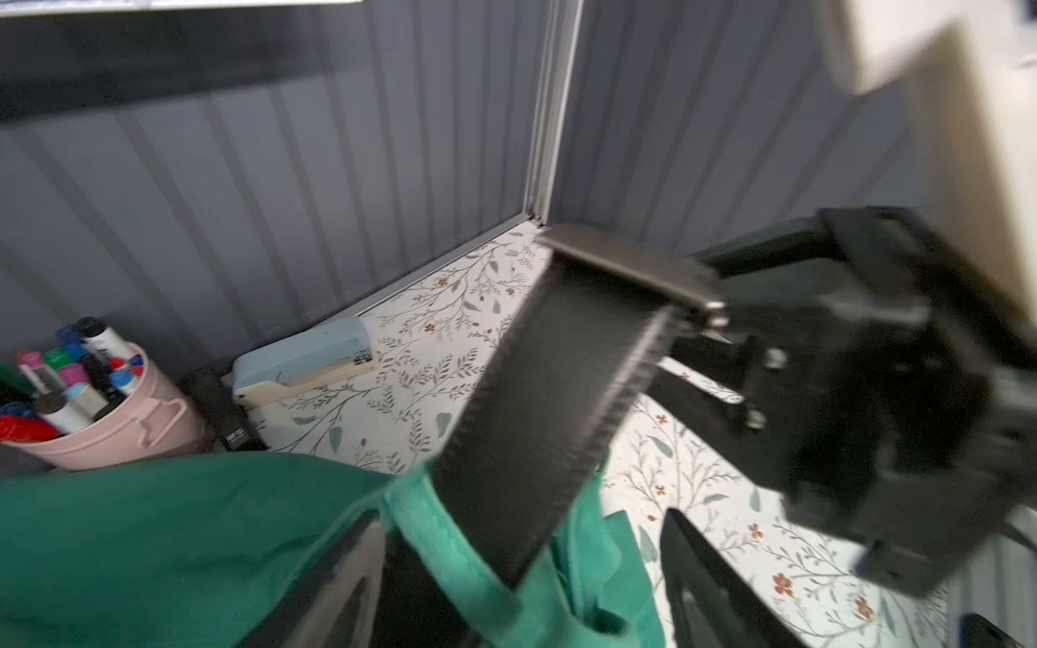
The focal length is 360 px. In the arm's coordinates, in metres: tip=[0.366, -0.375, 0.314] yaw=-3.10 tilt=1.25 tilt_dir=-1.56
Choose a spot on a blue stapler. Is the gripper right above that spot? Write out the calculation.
Blue stapler: at (322, 356)
Spot straight below the gripper: (518, 529)
Offset right in the image: about -0.201 m
Offset up in the image: about 0.237 m
Image right, in the arm's axes = (cos(yaw), sin(yaw)) = (cos(-3.10), sin(-3.10)) = (-0.999, -0.042)
Image up, in the arm's axes = (-sin(yaw), cos(yaw)) = (0.042, -0.999)
Move = offset right * image right + offset up * image up = -0.201 * (-0.999, -0.042) + 0.237 * (0.042, -0.999) = (0.211, -0.228) m
Target = tip + move = (0.366, -0.375) + (0.211, -0.228) = (0.577, -0.603) m
Length of the move = sqrt(0.211^2 + (-0.228)^2) = 0.311 m
Lined up (within 0.02 m)? 0.311 >= 0.02, so no
